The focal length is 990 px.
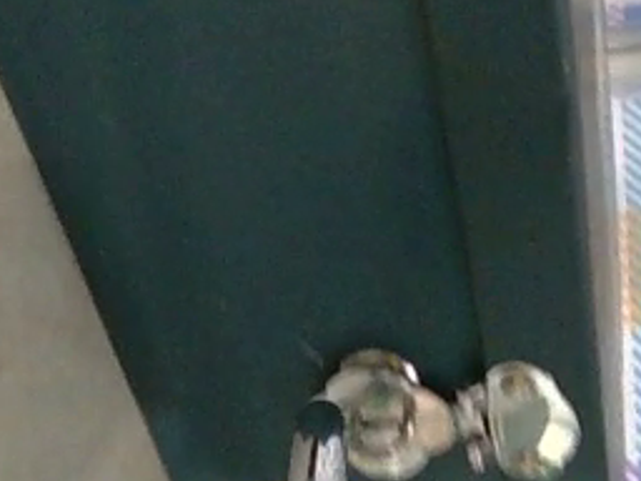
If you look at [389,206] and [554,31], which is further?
[389,206]

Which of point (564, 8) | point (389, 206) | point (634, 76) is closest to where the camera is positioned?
point (564, 8)

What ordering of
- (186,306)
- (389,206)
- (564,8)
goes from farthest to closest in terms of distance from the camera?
1. (186,306)
2. (389,206)
3. (564,8)

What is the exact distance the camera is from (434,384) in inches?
5.54

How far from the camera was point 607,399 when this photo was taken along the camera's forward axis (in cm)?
14.1

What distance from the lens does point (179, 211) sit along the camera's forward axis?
5.23 inches

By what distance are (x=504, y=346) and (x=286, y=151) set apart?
0.039 metres

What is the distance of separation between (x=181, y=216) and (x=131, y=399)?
0.042 m

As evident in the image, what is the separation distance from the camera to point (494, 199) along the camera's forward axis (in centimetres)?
11.6

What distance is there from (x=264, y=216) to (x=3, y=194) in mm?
35

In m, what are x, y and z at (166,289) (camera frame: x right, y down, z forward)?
(-0.022, 0.007, 0.143)

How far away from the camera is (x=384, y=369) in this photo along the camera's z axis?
0.456 ft

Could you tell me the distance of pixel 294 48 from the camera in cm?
11.3

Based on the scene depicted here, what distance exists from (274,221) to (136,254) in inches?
0.93

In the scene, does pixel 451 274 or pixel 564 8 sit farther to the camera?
pixel 451 274

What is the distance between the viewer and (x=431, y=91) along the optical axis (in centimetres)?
11.1

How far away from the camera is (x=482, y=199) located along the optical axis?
0.383ft

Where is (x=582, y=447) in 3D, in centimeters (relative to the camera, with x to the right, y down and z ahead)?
(3.6, 2.9, 13.9)

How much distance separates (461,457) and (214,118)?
6.3 centimetres

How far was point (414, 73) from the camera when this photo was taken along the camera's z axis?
0.360 feet

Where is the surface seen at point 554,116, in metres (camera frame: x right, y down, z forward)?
(0.026, -0.014, 0.107)
